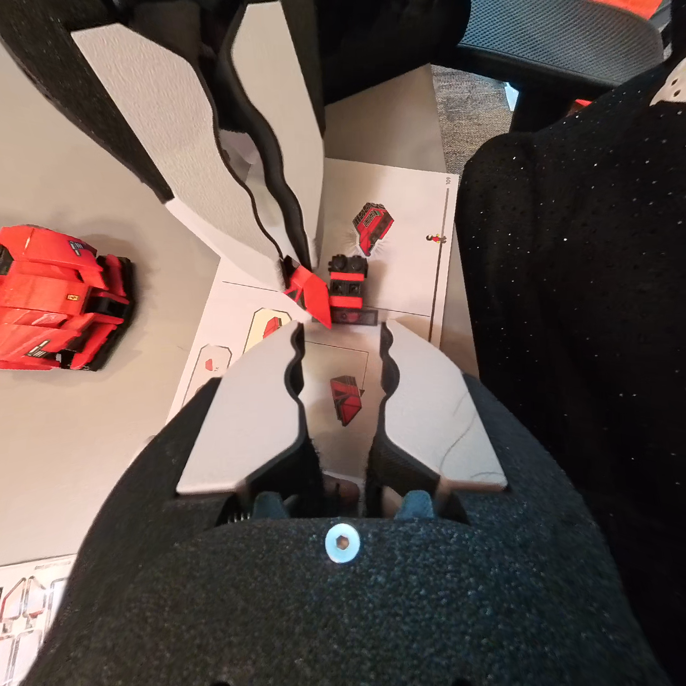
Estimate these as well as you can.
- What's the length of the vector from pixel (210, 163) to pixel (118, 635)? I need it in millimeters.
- 119 mm
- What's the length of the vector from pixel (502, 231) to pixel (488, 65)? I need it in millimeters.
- 201 mm
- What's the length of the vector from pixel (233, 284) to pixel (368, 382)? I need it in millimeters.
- 92 mm
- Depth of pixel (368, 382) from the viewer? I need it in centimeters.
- 14.4 cm
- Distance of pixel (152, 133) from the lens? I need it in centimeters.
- 8.8 cm
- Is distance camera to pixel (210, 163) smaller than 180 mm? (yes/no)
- yes
